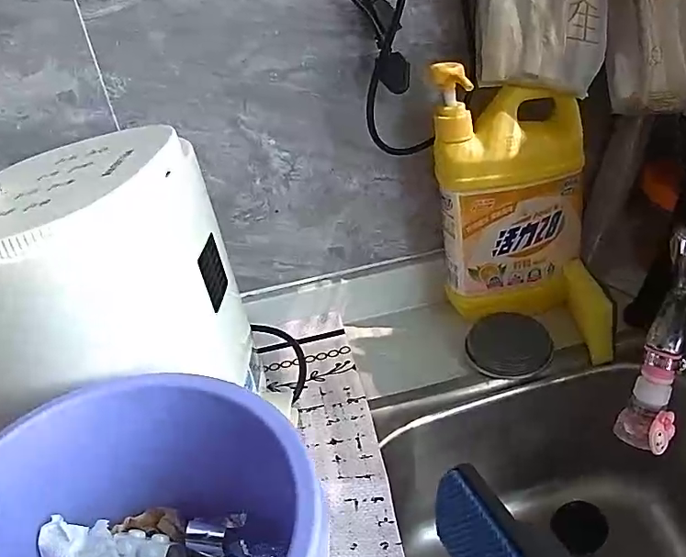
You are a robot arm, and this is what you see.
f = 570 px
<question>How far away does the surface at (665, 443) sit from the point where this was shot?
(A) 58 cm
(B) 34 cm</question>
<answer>(B) 34 cm</answer>
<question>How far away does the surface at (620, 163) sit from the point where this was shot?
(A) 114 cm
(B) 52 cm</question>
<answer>(B) 52 cm</answer>
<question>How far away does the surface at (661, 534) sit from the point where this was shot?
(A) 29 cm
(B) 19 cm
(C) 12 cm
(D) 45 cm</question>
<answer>(D) 45 cm</answer>
